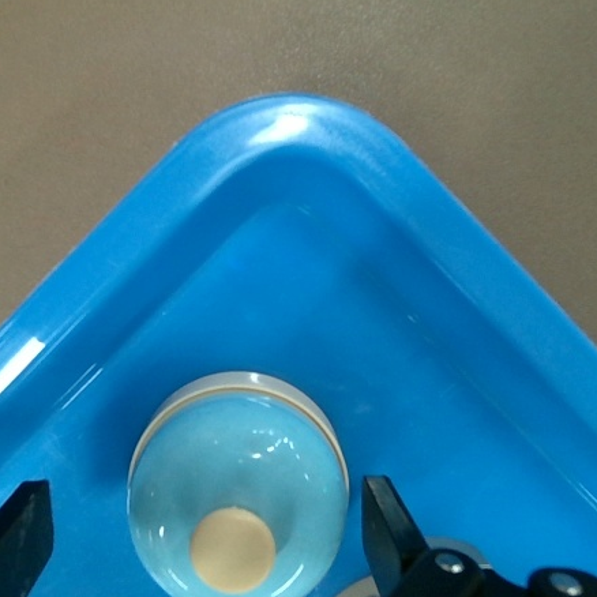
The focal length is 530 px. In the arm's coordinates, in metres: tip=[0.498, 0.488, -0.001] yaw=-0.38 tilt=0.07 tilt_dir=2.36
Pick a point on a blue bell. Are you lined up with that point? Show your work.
Blue bell: at (236, 502)
Spot straight below the gripper: (206, 487)
Error right in the image: about 0.012 m
Error up in the image: about 0.015 m, ignoring height (the point only appears below the landing spot because of the viewpoint)
Image right, in the arm's axes = (cos(yaw), sin(yaw)) = (cos(-0.38), sin(-0.38)) = (0.929, -0.371)
Image up, in the arm's axes = (-sin(yaw), cos(yaw)) = (0.371, 0.929)
Move = error right * image right + error up * image up = 0.012 * (0.929, -0.371) + 0.015 * (0.371, 0.929) = (0.017, 0.009) m
Target = tip + move = (0.498, 0.488) + (0.017, 0.009) = (0.515, 0.497) m
Length of the move = sqrt(0.017^2 + 0.009^2) = 0.019 m
Lined up (within 0.02 m)? 0.019 < 0.02, so yes
